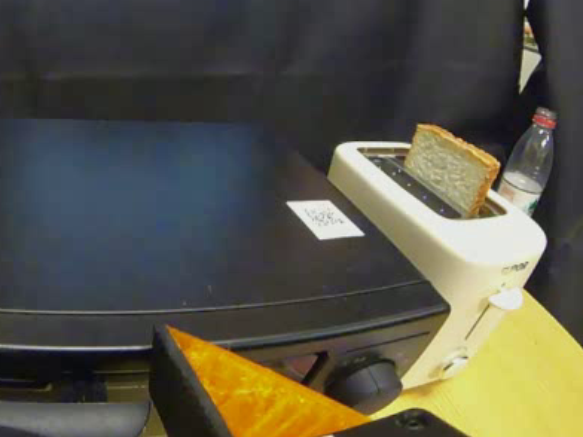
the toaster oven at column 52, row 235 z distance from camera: 18.1 cm
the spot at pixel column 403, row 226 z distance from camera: 35.2 cm
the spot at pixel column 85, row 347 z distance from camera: 13.7 cm
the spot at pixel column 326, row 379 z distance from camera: 20.0 cm
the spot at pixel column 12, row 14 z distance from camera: 38.8 cm
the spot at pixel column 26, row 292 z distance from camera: 14.8 cm
